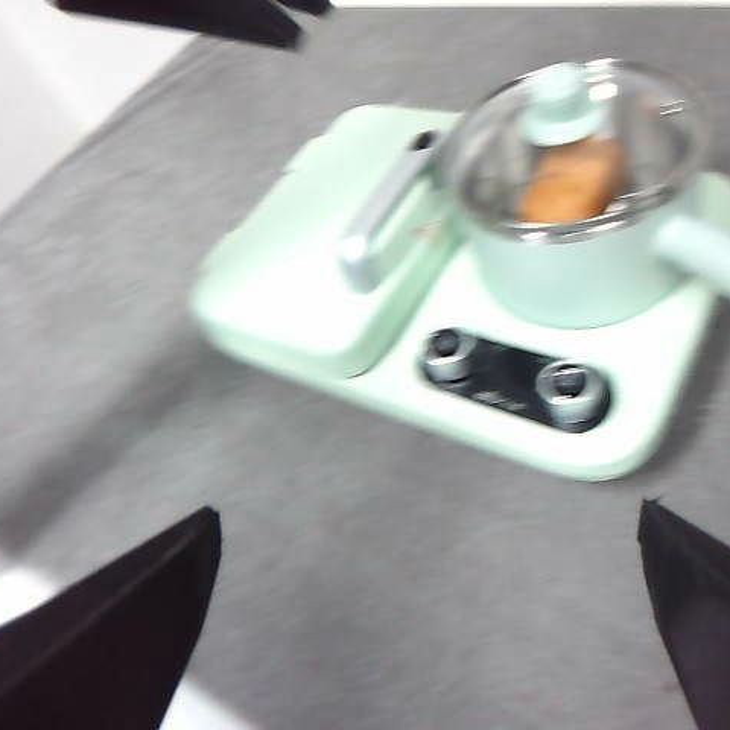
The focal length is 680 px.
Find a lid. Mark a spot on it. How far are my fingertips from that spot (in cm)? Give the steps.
Where the fingertips would meet: at (434, 527), depth ≈ 12.3 cm
Lid: at (637, 120), depth ≈ 41.1 cm
Forward = object depth − fingertip depth = 41.1 − 12.3 = 28.8 cm
Right of the fingertips ≈ 12.4 cm
Down from the fingertips ≈ -17.4 cm
Straight-line distance = √(forward² + right² + down²) = √(28.8² + 12.4² + (-17.4)²) = 35.9 cm
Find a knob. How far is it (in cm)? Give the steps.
Position in the image: (574, 391)
Edge pixels: (556, 361), (592, 423)
Span in the image = √((592 − 556)² + (423 − 361)²) = 72 px
Real span ≈ 4.2 cm
Depth = focal length × real span ÷ span in the image = 680 × 4.2 ÷ 72 = 39.7 cm
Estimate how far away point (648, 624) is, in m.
0.381
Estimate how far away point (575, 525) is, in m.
0.425
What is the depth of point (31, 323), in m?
0.705
